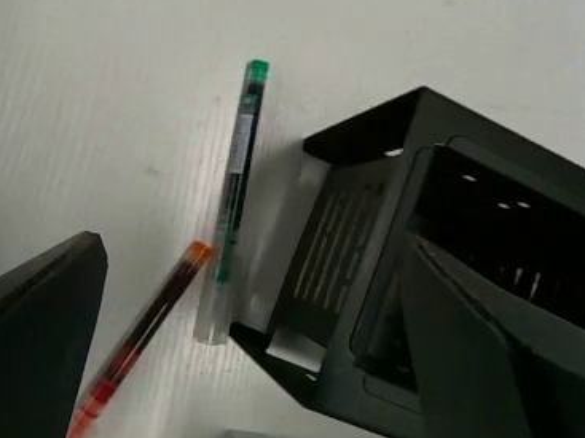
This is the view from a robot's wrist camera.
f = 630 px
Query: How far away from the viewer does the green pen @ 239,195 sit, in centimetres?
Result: 30.7 cm.
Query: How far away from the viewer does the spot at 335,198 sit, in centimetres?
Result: 28.2 cm.
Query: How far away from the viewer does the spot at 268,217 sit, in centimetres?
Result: 31.7 cm.
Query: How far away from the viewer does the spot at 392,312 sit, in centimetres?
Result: 19.5 cm.
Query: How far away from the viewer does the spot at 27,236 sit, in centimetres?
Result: 28.5 cm.
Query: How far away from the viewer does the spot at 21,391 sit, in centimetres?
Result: 10.4 cm.
